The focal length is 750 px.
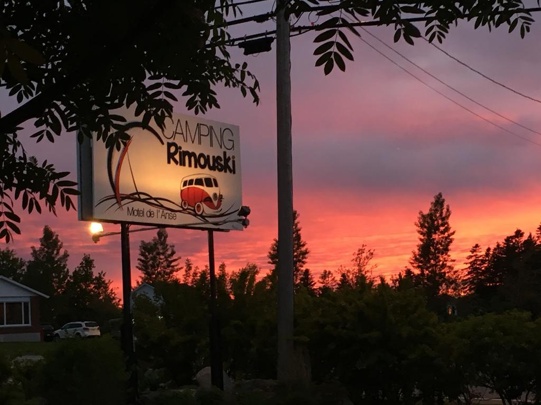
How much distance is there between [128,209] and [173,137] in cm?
200

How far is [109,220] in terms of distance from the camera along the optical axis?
13.8 metres

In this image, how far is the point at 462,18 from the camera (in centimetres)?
539

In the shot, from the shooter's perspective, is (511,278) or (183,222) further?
(511,278)

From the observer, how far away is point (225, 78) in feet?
24.0

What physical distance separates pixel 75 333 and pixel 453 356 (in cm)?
575

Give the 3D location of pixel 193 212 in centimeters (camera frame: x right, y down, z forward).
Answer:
(-162, 20, 1568)

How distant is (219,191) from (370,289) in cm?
466

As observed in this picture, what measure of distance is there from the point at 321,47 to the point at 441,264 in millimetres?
58806

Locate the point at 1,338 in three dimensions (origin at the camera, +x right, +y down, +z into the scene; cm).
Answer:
(-2100, 1061, 5856)

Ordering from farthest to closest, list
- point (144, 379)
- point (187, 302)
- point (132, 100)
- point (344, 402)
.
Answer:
point (187, 302) → point (144, 379) → point (344, 402) → point (132, 100)

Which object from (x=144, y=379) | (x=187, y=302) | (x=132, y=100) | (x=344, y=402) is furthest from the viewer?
(x=187, y=302)

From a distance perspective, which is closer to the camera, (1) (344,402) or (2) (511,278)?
(1) (344,402)

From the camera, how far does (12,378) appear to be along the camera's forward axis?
9.47 m

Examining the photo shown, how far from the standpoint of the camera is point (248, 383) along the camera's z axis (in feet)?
41.5

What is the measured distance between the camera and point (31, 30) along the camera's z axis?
18.8ft

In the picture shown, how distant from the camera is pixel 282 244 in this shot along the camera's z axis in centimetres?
1334

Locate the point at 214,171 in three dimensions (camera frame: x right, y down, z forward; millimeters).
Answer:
(-1229, -686, 16391)

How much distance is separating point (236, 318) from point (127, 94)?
10.7m

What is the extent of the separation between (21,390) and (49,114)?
15.5 feet

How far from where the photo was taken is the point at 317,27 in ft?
17.0

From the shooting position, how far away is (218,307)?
16.2 metres

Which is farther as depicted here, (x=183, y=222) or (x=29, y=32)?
(x=183, y=222)
